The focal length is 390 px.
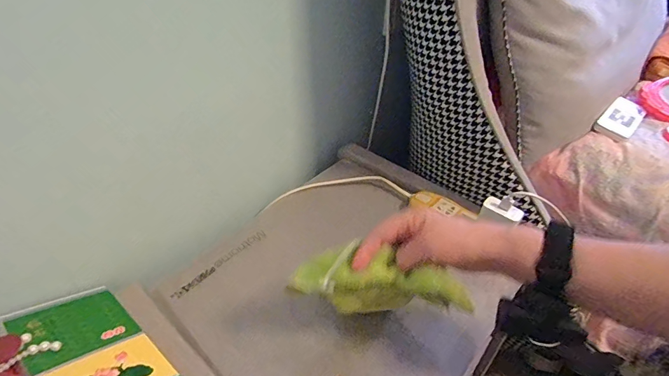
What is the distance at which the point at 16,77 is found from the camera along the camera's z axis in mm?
538

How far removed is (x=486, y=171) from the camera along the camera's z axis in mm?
578

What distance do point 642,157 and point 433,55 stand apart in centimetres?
39.5

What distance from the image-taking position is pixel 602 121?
2.214 feet

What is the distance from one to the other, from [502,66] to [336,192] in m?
0.325

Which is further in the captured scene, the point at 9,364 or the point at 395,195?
the point at 395,195

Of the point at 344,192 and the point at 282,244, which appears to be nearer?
the point at 282,244

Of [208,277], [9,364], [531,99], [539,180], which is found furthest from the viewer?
[539,180]

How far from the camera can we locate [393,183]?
66.3 cm

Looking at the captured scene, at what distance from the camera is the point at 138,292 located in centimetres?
51.2

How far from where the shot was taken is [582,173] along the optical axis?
646 millimetres

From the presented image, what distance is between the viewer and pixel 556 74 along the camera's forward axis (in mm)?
578

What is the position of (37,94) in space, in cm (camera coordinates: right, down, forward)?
(-43.0, -13.6, 56.5)

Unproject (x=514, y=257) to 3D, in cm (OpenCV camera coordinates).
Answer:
(16.6, 6.4, 35.9)

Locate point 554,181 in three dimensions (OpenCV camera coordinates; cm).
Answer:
(37.7, -1.1, 66.7)

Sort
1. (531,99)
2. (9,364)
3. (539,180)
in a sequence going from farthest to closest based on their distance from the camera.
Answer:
(539,180) → (531,99) → (9,364)

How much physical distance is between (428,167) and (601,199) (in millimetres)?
279

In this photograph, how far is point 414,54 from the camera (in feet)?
1.866

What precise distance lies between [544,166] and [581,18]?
235 mm

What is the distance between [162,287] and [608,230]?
2.282ft

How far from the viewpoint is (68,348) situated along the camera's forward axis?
1.366 ft

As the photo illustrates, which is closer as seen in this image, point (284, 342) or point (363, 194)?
point (284, 342)

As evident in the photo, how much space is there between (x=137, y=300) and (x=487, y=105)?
0.531 metres
